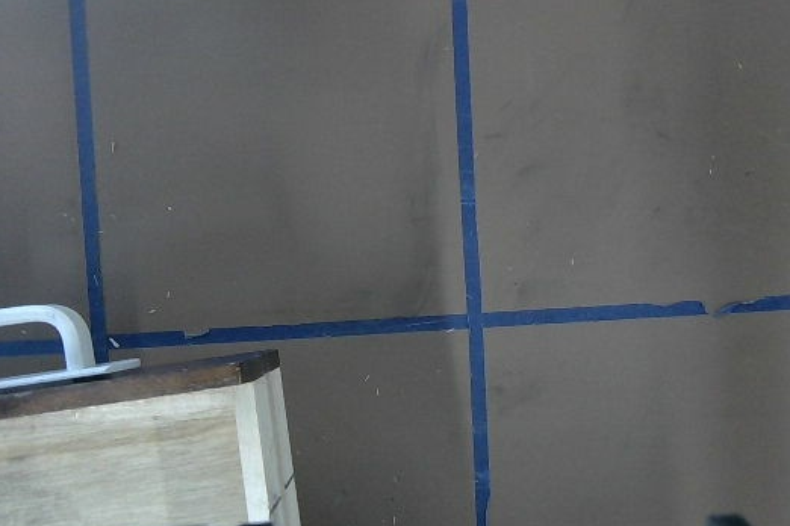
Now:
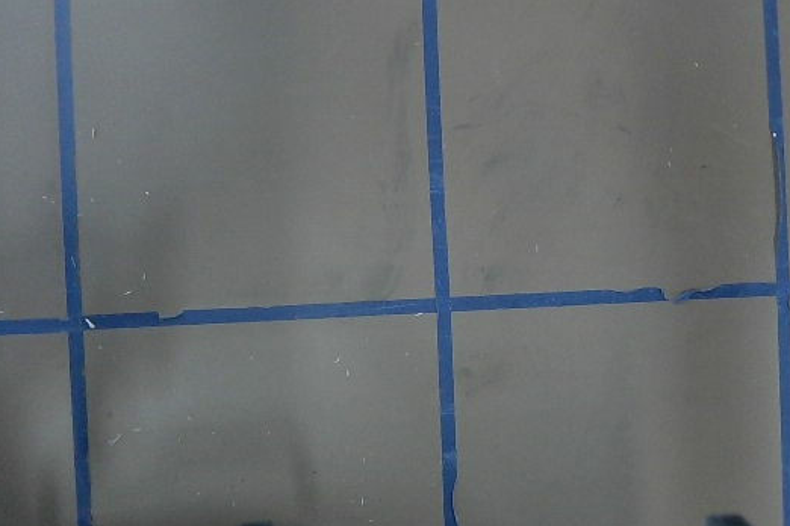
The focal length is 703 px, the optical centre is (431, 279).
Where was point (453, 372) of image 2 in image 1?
[485, 390]
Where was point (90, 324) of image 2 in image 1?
[114, 343]
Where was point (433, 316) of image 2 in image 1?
[465, 333]
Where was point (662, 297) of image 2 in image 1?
[702, 310]
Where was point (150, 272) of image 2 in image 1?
[174, 290]
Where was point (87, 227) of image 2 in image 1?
[108, 244]
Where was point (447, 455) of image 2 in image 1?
[479, 474]
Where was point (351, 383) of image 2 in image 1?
[381, 401]
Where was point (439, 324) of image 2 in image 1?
[471, 340]
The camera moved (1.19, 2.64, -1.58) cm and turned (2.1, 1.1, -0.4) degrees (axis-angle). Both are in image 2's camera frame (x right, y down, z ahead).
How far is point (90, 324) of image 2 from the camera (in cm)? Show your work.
Match in image 1: (114, 343)
Lens distortion: small
Without the rotation = (114, 343) rotated by (-2.1, -1.1, 0.4) degrees = (96, 367)
Parallax in y = 367 - 324 = 43 px
Pixels from centre = 367 - 279 = 88 px
Depth = (focal length · move down - pixels from centre · move ahead) / parallax = (703 · 2.64 - 88 · (-1.58)) / 43 = (1855.92 - (-139.04)) / 43 = 1994.96 / 43 = 46.4 cm
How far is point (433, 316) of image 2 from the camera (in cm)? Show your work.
Match in image 1: (465, 333)
Lens distortion: small
Without the rotation = (465, 333) rotated by (-2.1, -1.1, 0.4) degrees = (451, 359)
Parallax in y = 359 - 316 = 43 px
Pixels from centre = 359 - 279 = 80 px
Depth = (focal length · move down - pixels from centre · move ahead) / parallax = (703 · 2.64 - 80 · (-1.58)) / 43 = (1855.92 - (-126.4)) / 43 = 1982.32 / 43 = 46.1 cm
